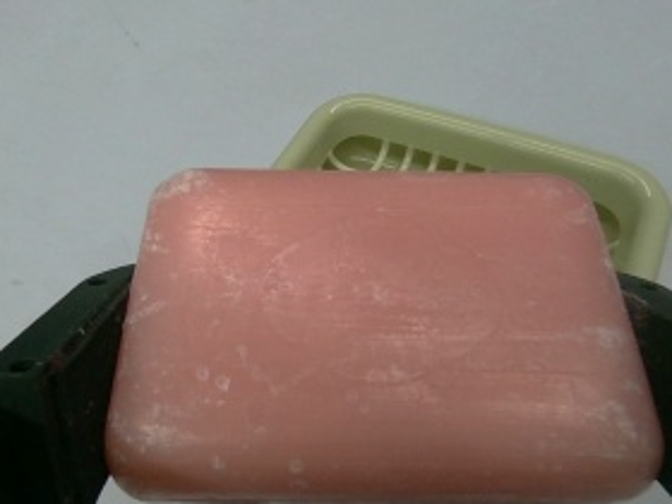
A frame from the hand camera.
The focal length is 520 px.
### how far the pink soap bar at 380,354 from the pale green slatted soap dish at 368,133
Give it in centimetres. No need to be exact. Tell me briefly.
approx 14 cm

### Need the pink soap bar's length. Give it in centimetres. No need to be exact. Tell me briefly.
Somewhere around 7 cm.

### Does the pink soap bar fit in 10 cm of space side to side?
Yes

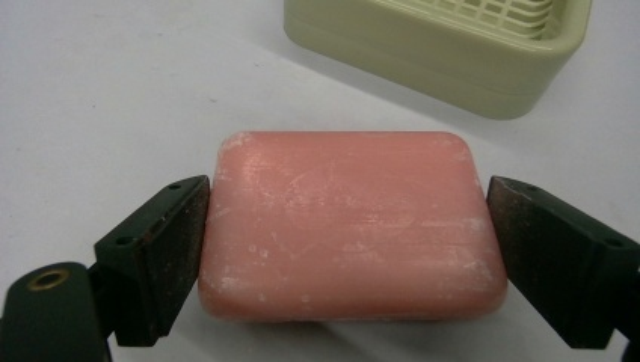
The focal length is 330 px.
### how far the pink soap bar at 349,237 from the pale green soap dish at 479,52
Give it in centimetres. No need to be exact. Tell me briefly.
approx 9 cm

